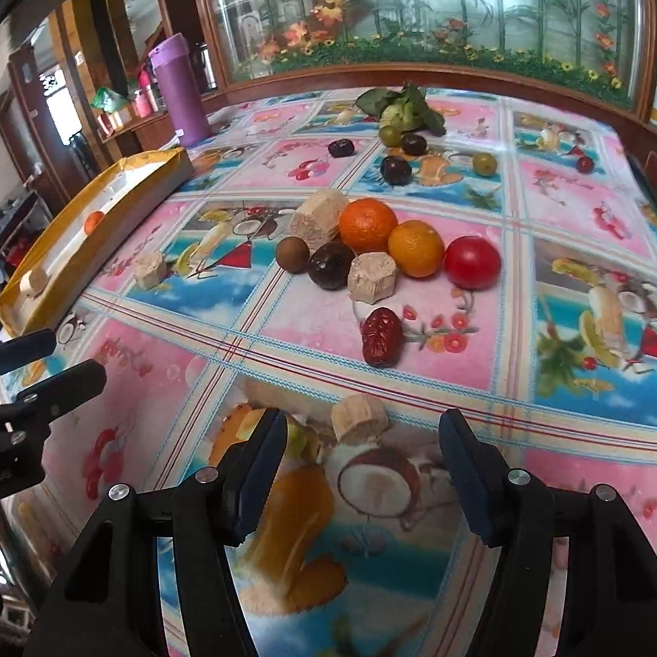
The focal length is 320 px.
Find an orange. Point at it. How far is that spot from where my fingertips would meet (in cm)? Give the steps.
Where the fingertips would meet: at (362, 419), depth: about 12.9 cm
Orange: at (414, 244), depth: about 16.3 cm
Ahead = object depth - fingertip depth = 16.3 - 12.9 = 3.4 cm
Right of the fingertips: about 2.8 cm
Down from the fingertips: about -8.3 cm
Total distance = sqrt(ahead^2 + right^2 + down^2) = sqrt(3.4^2 + 2.8^2 + (-8.3)^2) = 9.4 cm
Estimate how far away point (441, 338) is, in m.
0.156
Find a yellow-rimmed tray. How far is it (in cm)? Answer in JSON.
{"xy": [134, 196], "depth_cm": 24.9}
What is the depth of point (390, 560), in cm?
9.8
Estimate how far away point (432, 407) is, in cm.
13.5
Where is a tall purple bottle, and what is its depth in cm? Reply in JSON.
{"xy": [180, 112], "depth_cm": 37.6}
